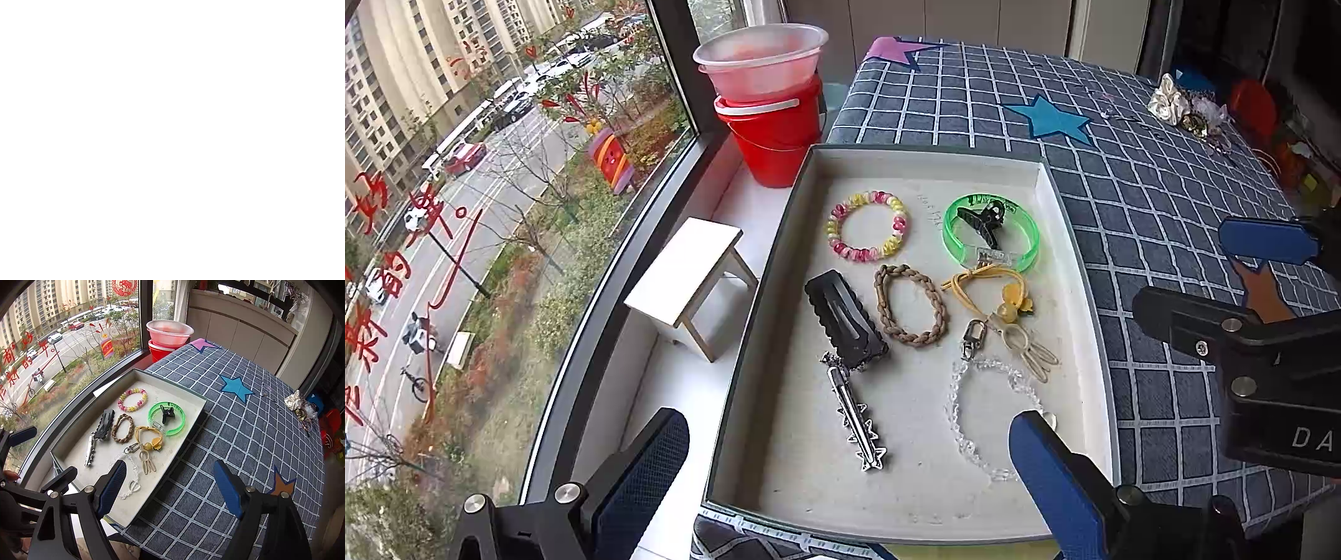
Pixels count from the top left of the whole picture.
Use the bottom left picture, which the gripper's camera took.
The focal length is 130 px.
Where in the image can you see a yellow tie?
(151, 444)

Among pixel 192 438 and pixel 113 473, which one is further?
pixel 192 438

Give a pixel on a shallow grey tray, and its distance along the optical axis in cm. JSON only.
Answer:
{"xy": [73, 455], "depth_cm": 21.6}

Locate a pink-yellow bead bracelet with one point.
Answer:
(132, 409)

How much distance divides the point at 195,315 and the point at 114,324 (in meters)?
0.861

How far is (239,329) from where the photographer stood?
0.995 meters

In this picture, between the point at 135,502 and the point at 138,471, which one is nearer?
the point at 135,502

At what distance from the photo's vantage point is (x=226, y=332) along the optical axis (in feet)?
3.609

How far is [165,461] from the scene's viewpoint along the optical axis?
0.231 metres

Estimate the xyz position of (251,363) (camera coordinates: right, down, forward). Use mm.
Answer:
(369, -267, 506)

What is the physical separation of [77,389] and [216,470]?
1.045 meters

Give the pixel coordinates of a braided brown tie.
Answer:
(114, 431)

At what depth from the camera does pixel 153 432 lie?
0.858 feet

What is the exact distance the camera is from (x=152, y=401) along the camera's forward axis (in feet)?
1.001

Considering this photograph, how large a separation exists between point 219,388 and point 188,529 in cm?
35.3

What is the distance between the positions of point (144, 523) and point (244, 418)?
322 mm

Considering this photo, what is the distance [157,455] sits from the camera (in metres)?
0.236

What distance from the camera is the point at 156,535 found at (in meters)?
0.156

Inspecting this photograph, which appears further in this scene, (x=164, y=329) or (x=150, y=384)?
(x=164, y=329)

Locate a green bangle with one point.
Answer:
[175,432]

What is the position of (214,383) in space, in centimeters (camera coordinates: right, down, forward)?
(12.3, -10.9, 37.4)

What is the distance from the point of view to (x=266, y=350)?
3.201 feet
